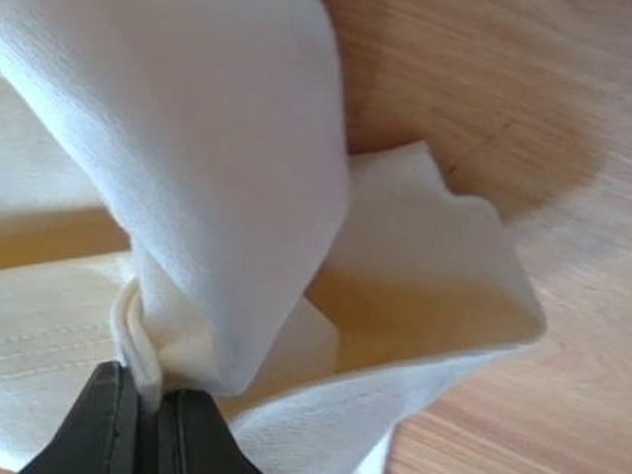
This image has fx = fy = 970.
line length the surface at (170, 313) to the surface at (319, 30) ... 51 millimeters
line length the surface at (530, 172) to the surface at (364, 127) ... 30 millimeters
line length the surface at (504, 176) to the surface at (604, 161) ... 17 millimeters
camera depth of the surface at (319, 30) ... 153 millimeters
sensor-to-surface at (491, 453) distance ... 262 millimeters
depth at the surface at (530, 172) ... 173 millimeters
